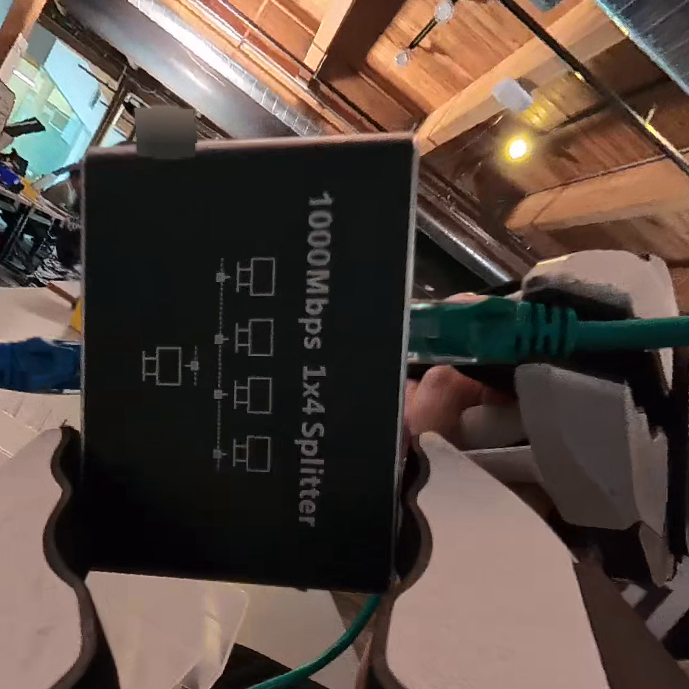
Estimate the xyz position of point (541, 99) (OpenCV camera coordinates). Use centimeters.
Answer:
(137.3, -170.3, 520.9)

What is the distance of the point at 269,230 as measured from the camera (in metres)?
0.113

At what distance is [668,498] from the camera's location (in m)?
0.188

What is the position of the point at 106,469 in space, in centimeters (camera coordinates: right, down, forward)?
(-4.7, 2.4, 10.8)

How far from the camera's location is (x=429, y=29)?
5.117 m

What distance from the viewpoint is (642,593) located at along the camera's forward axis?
75.5 centimetres

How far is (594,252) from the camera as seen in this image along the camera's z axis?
0.479ft

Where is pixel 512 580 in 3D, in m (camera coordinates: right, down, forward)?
(0.024, 0.034, 0.085)

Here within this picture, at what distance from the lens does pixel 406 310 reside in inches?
4.50

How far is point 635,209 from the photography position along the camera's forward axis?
4.900 meters

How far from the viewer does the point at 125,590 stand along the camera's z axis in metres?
0.303

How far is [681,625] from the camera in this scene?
725mm
